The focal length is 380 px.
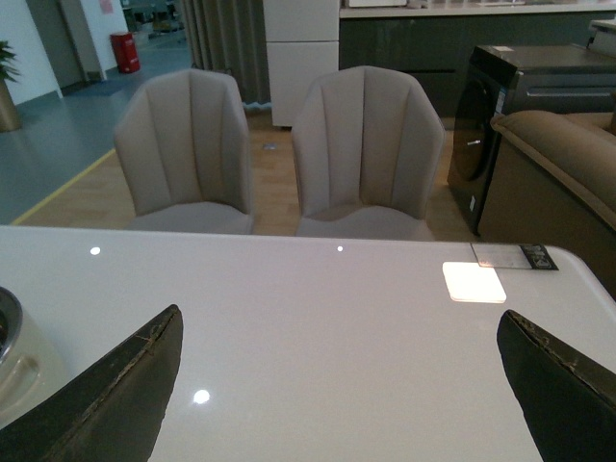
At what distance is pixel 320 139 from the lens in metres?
1.132

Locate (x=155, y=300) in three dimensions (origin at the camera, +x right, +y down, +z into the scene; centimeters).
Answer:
(-25.2, 10.7, 63.0)

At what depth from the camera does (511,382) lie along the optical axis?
9.5 cm

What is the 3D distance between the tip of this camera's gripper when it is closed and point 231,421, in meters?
0.409

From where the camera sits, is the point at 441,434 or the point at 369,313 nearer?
the point at 441,434

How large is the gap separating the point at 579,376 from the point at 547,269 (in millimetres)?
711

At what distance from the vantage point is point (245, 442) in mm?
426

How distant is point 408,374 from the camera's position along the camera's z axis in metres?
0.502

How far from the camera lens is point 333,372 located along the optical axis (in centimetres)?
50.6

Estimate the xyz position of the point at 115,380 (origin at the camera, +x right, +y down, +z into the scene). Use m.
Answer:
(-0.036, 0.027, 0.072)

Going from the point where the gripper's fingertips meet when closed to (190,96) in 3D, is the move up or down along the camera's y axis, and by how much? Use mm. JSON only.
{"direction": "up", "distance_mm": 445}

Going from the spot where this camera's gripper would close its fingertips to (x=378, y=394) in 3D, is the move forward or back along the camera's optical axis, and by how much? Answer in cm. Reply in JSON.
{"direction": "forward", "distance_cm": 37.7}

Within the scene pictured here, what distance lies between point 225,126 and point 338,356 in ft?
2.796

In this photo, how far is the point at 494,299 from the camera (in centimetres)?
61.7

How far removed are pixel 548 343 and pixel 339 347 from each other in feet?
1.563

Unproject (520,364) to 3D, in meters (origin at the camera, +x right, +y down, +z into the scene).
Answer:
(0.050, 0.030, 0.089)

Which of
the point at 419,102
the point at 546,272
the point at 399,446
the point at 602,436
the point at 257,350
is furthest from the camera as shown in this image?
the point at 419,102

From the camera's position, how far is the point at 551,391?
0.265 ft

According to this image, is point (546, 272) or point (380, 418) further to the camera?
point (546, 272)

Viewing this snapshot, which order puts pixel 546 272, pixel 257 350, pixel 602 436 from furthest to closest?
pixel 546 272, pixel 257 350, pixel 602 436

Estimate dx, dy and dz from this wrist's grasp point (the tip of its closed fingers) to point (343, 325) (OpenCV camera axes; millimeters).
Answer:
(44, 113, 476)

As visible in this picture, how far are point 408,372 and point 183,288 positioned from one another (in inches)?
15.29

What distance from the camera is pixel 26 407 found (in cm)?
36.9

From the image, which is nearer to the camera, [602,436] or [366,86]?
[602,436]

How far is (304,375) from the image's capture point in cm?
50.2

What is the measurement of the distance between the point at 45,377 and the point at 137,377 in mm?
412

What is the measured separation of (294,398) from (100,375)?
0.438 m
